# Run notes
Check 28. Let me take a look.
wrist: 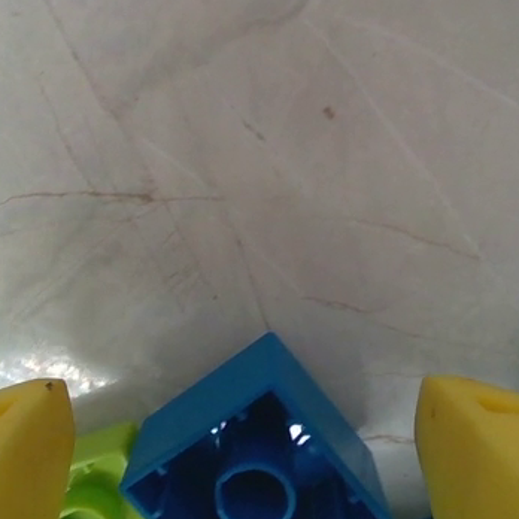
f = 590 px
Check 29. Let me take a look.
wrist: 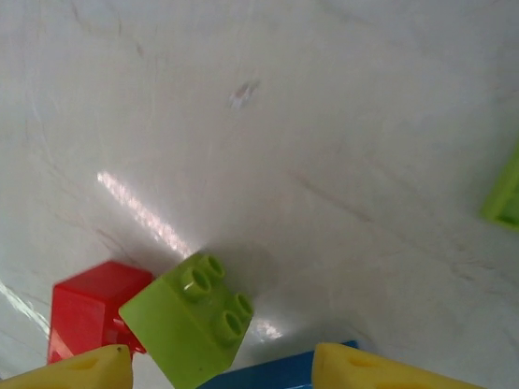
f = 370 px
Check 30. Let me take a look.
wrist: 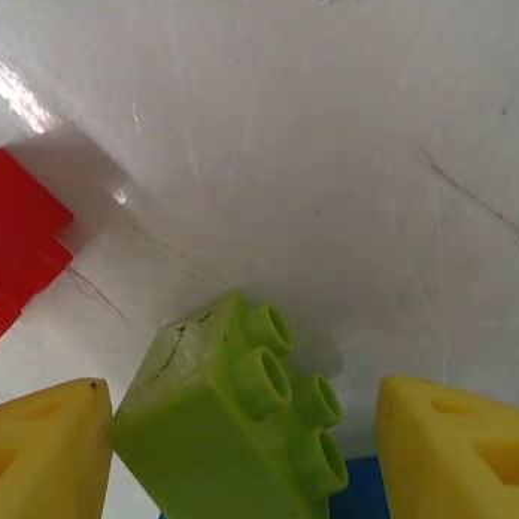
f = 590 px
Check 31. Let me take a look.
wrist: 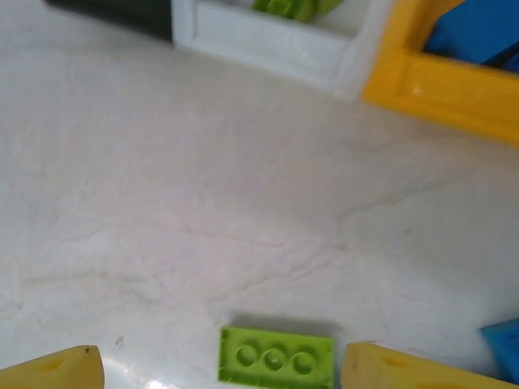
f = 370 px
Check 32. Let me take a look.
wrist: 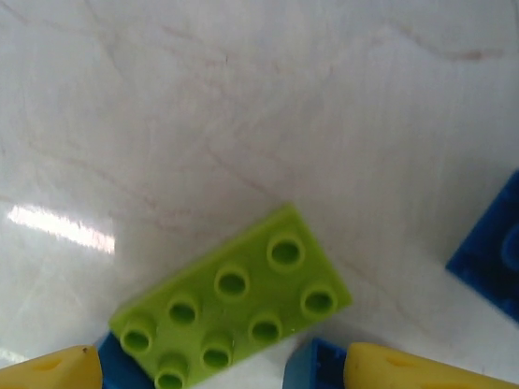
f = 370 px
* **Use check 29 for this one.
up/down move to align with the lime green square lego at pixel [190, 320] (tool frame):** Up: 5 mm
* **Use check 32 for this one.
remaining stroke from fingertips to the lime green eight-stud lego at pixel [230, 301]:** 10 mm
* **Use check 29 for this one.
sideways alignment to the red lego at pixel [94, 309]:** Left: 38 mm
